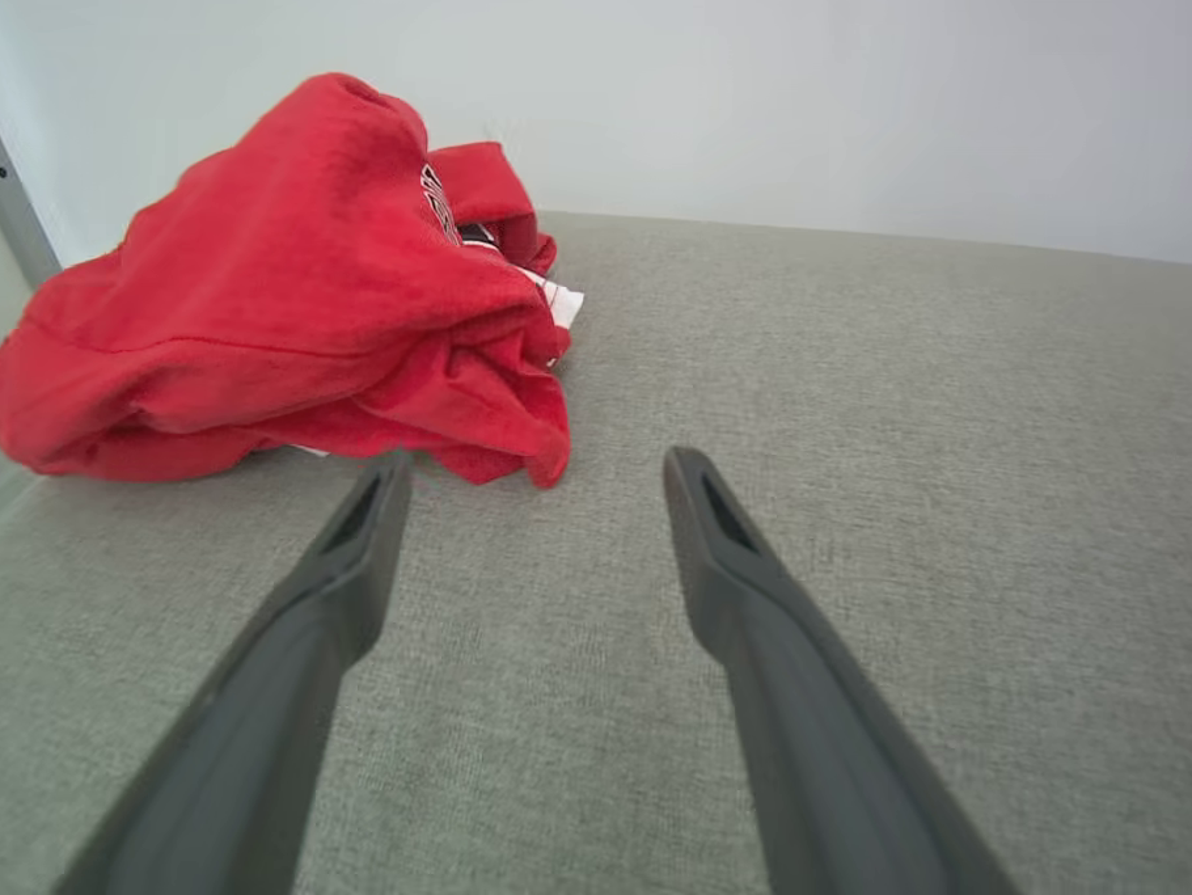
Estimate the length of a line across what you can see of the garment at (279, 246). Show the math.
Actual span ≈ 11.1 cm
Edges: (276, 447), (282, 100)
Span in pixels = sqrt((282 - 276)^2 + (447 - 100)^2) = 347 px
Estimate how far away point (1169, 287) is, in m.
0.312
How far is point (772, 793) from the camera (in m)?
0.066
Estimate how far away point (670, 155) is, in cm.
57.7
